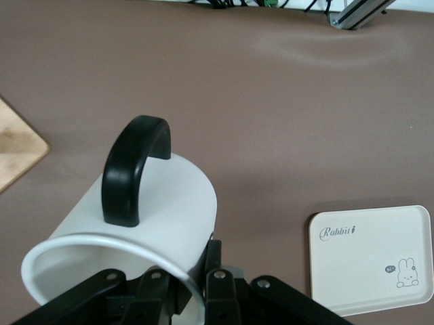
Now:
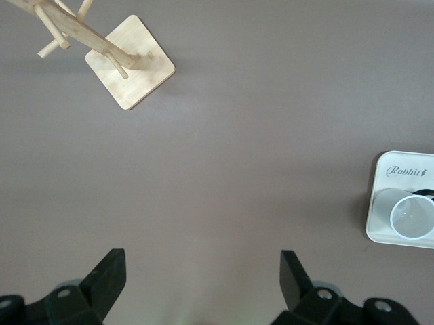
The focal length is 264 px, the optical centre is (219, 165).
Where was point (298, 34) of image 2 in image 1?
[203, 97]
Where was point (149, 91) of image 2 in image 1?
[10, 180]
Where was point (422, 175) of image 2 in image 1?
[352, 232]
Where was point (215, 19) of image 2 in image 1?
[100, 83]
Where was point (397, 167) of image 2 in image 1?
[329, 228]
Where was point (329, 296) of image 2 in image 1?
on the gripper
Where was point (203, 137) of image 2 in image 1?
hidden
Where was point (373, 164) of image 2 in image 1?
[305, 229]
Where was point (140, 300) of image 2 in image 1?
out of view
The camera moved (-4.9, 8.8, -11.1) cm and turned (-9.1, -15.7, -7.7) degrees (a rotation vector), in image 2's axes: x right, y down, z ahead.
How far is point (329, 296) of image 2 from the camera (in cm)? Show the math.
In image 1: it moves with the camera, so can't triangulate
Estimated depth ≈ 10.2 cm
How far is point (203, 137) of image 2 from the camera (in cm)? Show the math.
In image 1: hidden, so can't triangulate
Estimated depth ≈ 63.0 cm
